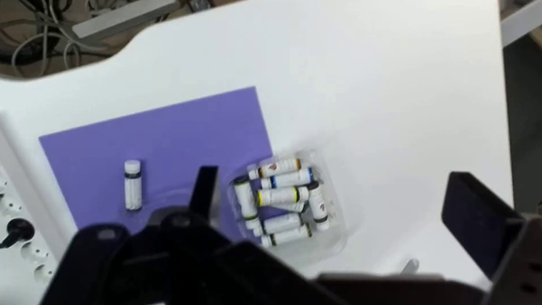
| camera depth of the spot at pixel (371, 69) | 60.7 cm |
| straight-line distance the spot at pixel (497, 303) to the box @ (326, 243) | 63.4 cm |
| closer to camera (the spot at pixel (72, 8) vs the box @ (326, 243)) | The box @ (326, 243) |
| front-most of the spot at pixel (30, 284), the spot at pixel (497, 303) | The spot at pixel (497, 303) |
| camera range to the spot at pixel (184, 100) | 59.6 cm |
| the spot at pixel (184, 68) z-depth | 58.0 cm |
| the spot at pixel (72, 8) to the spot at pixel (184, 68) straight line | 82.4 cm |
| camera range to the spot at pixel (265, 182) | 62.7 cm |
